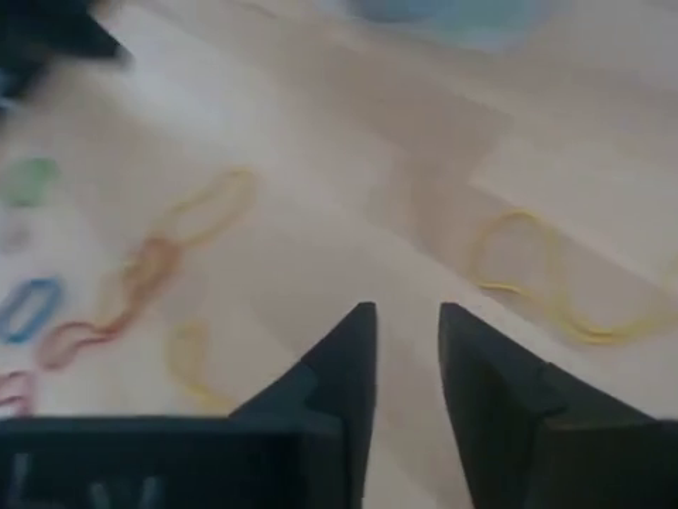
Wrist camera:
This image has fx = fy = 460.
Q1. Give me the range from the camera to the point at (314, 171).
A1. 31.3 centimeters.

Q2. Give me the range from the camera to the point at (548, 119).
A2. 25.0 centimeters.

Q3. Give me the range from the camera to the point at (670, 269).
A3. 19.8 centimeters.

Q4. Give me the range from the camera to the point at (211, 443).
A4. 3.4 centimeters.

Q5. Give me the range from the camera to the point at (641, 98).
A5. 23.0 centimeters.

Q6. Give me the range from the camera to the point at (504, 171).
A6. 25.1 centimeters.

